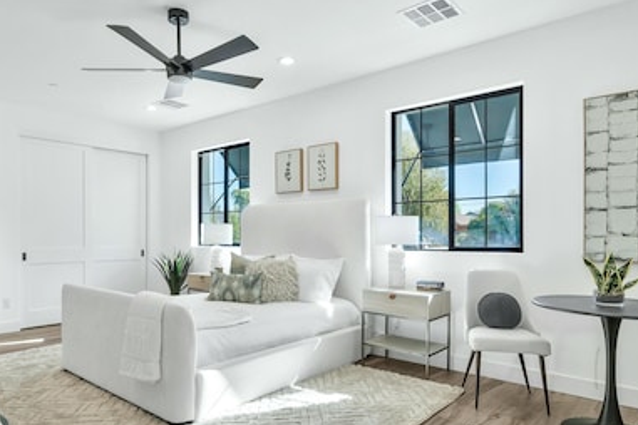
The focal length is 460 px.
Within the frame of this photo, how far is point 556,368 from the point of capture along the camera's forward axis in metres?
3.47

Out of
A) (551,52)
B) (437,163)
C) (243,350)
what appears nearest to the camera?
(243,350)

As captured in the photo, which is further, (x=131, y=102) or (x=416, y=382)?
(x=131, y=102)

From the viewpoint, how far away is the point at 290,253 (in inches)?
189

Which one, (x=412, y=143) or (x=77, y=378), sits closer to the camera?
(x=77, y=378)

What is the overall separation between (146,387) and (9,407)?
0.96 m

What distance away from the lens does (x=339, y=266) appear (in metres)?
4.36

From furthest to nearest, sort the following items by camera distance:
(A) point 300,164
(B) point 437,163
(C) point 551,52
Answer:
(A) point 300,164
(B) point 437,163
(C) point 551,52

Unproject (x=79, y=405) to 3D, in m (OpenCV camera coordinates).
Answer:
(-1.60, 1.29, 2.90)

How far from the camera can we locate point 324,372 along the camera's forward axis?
147 inches

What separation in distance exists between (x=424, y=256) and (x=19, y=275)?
15.2 feet

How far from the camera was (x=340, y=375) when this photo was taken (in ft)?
12.1

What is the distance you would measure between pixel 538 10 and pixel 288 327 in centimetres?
286

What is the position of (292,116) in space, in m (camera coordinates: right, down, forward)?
(-0.32, -1.06, 5.21)

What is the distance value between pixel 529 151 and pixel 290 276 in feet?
7.10

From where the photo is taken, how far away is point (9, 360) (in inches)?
153

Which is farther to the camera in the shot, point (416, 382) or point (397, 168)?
point (397, 168)

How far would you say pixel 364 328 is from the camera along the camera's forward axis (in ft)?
13.9

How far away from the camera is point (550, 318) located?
3536mm

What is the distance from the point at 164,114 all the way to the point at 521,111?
13.8 feet

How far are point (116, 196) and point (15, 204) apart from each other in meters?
1.33

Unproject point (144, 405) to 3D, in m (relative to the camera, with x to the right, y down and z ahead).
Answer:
(-1.12, 1.24, 2.81)

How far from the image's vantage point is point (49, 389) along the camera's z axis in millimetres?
3187
